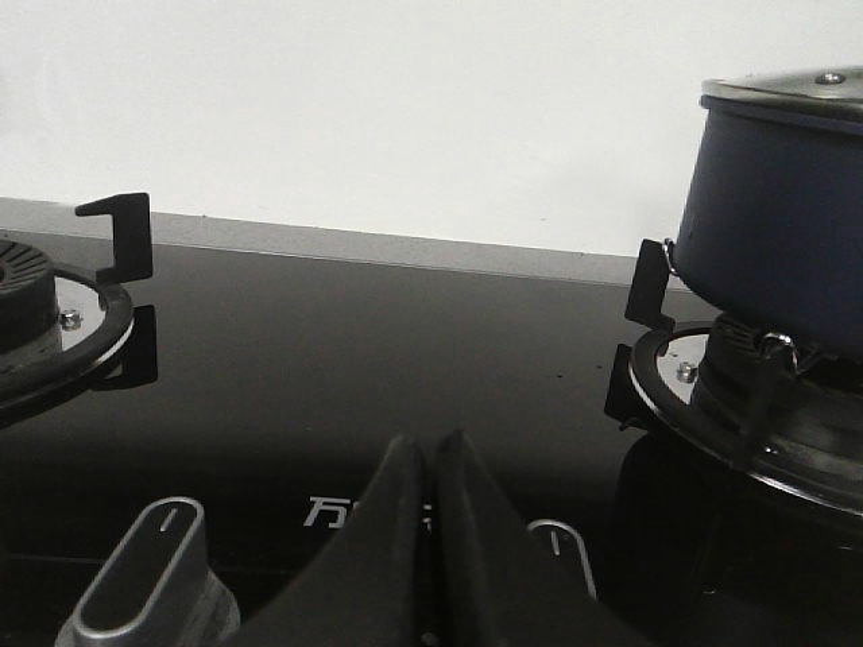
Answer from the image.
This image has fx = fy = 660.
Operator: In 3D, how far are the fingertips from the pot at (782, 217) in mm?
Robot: 196 mm
